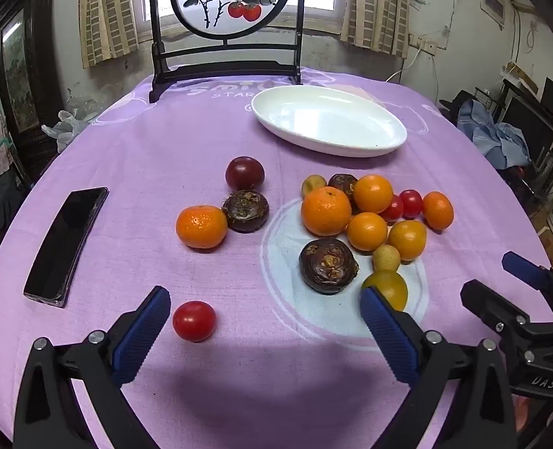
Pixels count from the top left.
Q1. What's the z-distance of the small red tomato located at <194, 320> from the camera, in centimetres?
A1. Approximately 13.2 cm.

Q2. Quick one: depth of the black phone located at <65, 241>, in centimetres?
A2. I'd estimate 17.3 cm.

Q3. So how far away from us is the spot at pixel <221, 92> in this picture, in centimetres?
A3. The spot at pixel <221, 92> sits about 42.4 cm away.

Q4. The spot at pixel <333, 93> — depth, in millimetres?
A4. Roughly 409 mm.

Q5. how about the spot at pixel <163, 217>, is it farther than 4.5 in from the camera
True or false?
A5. True

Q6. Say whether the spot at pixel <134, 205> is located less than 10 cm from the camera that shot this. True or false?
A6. False

